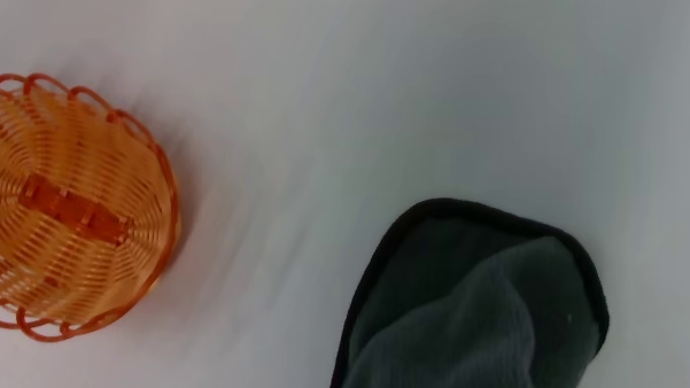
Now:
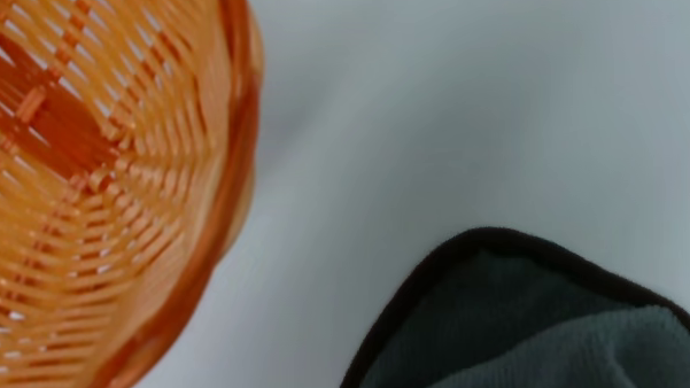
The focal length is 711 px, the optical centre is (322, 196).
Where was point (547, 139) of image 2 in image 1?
[459, 119]
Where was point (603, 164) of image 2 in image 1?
[504, 130]
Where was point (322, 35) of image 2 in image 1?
[277, 73]
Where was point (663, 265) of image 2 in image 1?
[561, 198]
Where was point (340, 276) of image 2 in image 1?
[324, 250]
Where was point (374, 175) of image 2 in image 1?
[336, 171]
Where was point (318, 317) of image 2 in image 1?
[314, 283]
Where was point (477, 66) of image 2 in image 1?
[397, 74]
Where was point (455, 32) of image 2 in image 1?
[376, 51]
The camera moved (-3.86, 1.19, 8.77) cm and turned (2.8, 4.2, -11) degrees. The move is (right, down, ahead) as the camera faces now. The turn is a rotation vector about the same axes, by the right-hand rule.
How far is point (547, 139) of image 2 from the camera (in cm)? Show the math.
Same point in image 1: (459, 119)
Lens distortion: small
Without the rotation = (459, 119) rotated by (-2.8, -4.2, 11) degrees = (414, 177)
Parallax in x = 414 - 547 = -133 px
Pixels from centre = 414 - 322 = 92 px
Depth = (focal length * move right - pixels from centre * move ahead) / parallax = (711 * (-3.86) - 92 * 8.77) / (-133) = (-2744.46 - 806.84) / (-133) = -3551.3 / (-133) = 26.7 cm
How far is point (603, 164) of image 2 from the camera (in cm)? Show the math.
Same point in image 1: (504, 130)
Lens distortion: small
Without the rotation = (504, 130) rotated by (-2.8, -4.2, 11) degrees = (455, 196)
Parallax in x = 455 - 603 = -148 px
Pixels from centre = 455 - 322 = 133 px
Depth = (focal length * move right - pixels from centre * move ahead) / parallax = (711 * (-3.86) - 133 * 8.77) / (-148) = (-2744.46 - 1166.41) / (-148) = -3910.87 / (-148) = 26.4 cm
